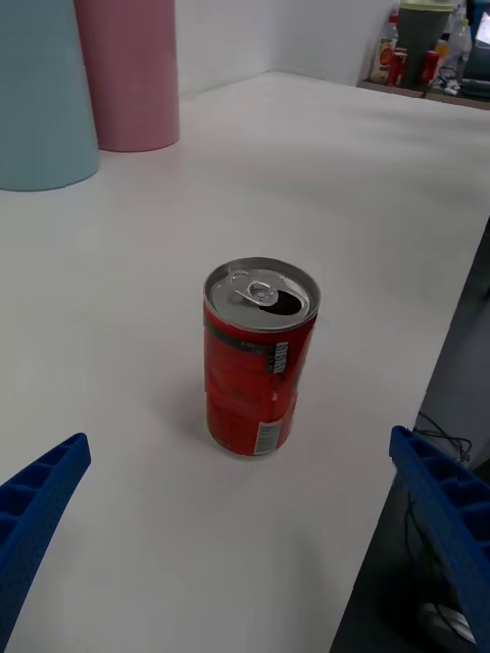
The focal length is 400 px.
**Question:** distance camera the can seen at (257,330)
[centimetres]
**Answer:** ~17 cm

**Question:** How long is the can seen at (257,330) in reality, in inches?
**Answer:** ~4 in

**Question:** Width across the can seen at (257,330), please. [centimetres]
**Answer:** ~5 cm

